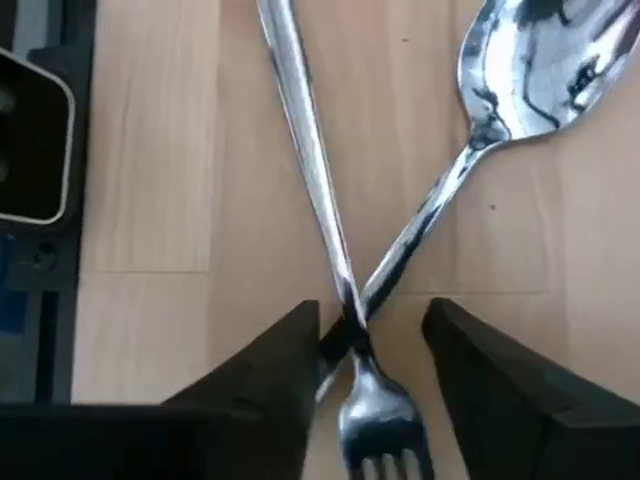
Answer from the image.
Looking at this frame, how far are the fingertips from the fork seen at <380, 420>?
The fingertips are 2.7 cm from the fork seen at <380, 420>.

